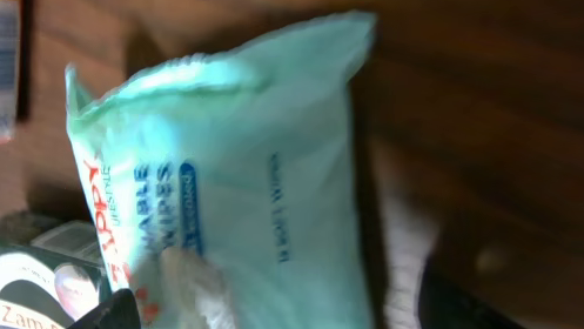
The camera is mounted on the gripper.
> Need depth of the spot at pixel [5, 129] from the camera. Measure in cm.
12.0 cm.
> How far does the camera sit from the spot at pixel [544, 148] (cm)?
8.2 cm.
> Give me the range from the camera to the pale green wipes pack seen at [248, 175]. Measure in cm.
7.5 cm.
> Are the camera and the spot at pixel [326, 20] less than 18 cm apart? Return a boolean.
True
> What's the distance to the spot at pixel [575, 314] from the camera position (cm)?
8.8 cm.
